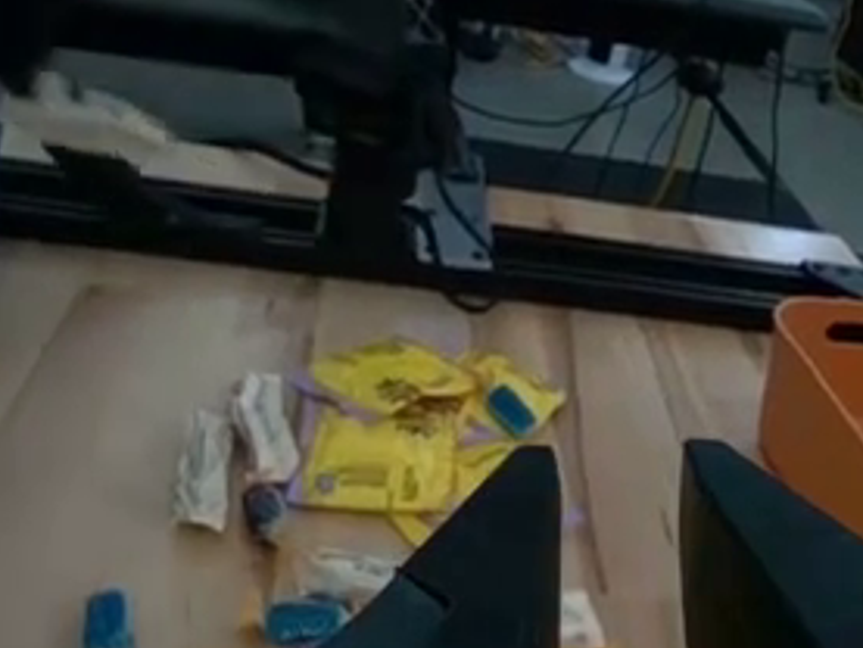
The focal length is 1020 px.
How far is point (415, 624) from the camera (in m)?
0.07
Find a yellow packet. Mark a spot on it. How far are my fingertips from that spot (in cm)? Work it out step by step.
Where the fingertips would meet: at (596, 486), depth ≈ 10.9 cm
Yellow packet: at (387, 372), depth ≈ 54.1 cm
Ahead = object depth − fingertip depth = 54.1 − 10.9 = 43.2 cm
Right of the fingertips ≈ -6.9 cm
Down from the fingertips ≈ 1.3 cm
Total distance = √(ahead² + right² + down²) = √(43.2² + (-6.9)² + 1.3²) = 43.8 cm
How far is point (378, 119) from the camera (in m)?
0.59
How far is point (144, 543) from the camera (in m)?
0.43
